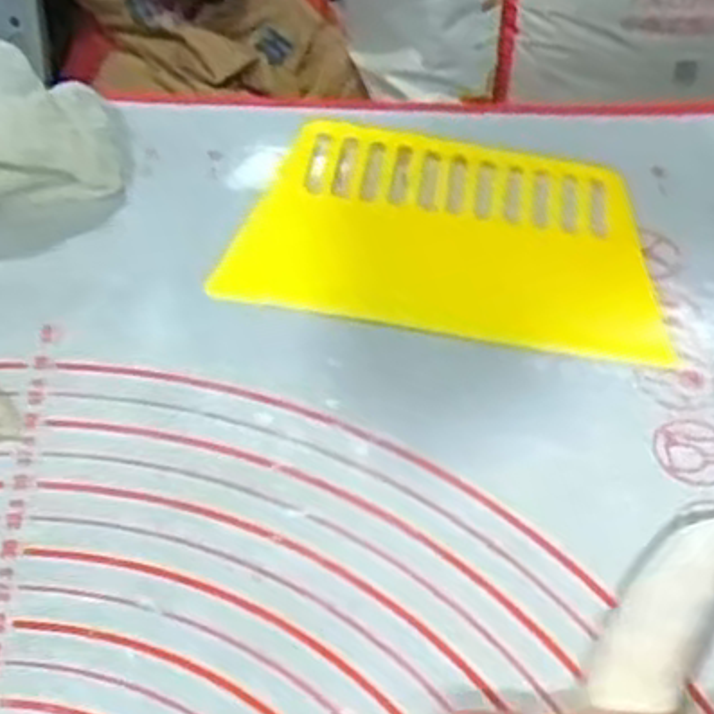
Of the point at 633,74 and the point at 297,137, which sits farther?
the point at 633,74

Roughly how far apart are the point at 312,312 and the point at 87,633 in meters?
0.146

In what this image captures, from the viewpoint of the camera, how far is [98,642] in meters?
0.366

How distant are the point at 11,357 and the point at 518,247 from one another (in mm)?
191

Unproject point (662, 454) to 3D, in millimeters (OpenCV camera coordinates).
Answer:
(100, 32, 430)

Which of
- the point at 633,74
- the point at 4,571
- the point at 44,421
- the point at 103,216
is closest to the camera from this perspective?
the point at 4,571

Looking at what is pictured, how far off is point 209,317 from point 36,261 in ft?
0.231

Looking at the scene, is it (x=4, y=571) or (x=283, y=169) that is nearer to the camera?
(x=4, y=571)

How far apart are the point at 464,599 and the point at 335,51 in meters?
1.196

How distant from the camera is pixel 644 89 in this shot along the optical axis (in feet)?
4.810

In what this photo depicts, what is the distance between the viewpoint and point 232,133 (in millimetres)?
537

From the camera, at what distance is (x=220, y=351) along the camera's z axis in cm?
44.4

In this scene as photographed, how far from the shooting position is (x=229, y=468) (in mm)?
411

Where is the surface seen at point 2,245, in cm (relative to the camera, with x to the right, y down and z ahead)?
(-13.0, -4.1, 47.5)

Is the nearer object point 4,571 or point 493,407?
point 4,571

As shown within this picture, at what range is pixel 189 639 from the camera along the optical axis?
369 mm

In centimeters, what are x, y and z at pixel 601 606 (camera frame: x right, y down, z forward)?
(7.2, 7.4, 38.4)

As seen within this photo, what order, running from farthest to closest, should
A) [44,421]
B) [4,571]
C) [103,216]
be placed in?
[103,216] → [44,421] → [4,571]

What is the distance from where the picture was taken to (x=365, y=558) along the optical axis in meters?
0.391

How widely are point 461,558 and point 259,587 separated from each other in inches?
2.44

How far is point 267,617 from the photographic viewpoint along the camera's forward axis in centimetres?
37.7

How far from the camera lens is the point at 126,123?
52.5cm

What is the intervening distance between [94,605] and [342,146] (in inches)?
8.87
